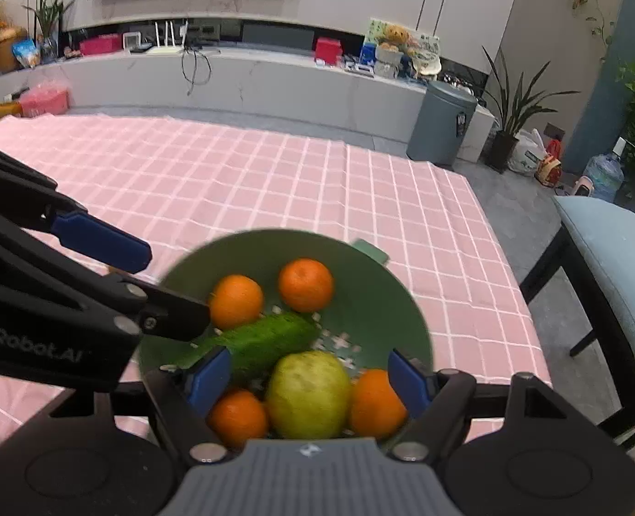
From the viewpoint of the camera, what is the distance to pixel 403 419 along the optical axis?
0.590 feet

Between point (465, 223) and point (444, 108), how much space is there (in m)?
1.12

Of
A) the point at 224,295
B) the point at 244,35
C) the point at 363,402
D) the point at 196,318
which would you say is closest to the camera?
the point at 196,318

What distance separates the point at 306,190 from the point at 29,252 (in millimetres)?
422

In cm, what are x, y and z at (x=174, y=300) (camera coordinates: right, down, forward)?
(-5.4, 1.6, 12.1)

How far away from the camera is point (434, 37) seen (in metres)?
1.52

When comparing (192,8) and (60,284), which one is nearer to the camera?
(60,284)

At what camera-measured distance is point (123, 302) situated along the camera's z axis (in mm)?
91

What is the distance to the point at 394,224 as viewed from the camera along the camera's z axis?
0.45m

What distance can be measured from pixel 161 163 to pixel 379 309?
404 mm

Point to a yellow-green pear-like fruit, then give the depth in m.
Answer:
[308,393], 0.200 m

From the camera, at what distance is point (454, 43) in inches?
60.80

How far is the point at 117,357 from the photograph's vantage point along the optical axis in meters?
0.07

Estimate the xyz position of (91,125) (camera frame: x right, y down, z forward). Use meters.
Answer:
(-0.466, -0.280, 0.558)

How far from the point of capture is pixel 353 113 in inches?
65.10

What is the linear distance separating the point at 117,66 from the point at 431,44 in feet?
5.72

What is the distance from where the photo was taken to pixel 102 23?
148.1 cm

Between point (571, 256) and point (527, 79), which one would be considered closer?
point (571, 256)
